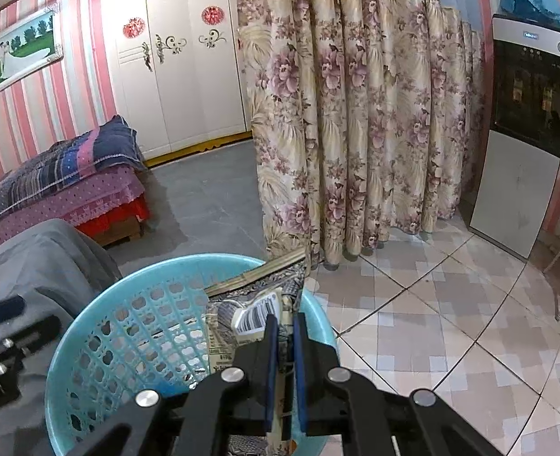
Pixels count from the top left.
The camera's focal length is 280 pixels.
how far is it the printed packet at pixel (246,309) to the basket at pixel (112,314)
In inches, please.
7.6

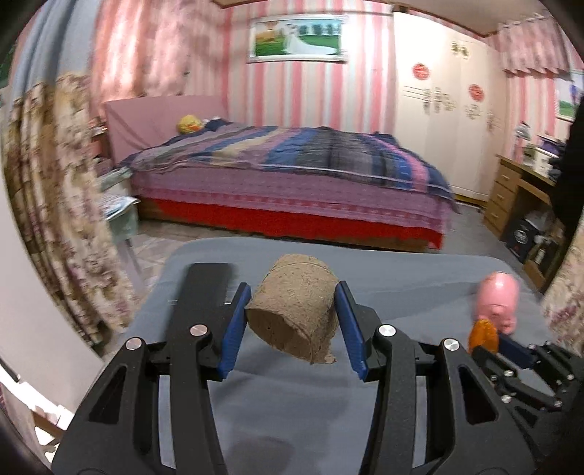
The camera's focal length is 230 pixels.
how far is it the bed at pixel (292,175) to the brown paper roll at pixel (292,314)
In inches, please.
41.2

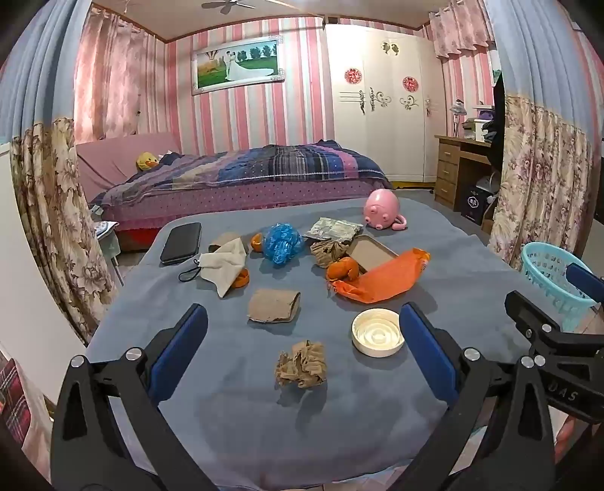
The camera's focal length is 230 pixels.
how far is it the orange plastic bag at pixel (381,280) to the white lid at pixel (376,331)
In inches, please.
3.4

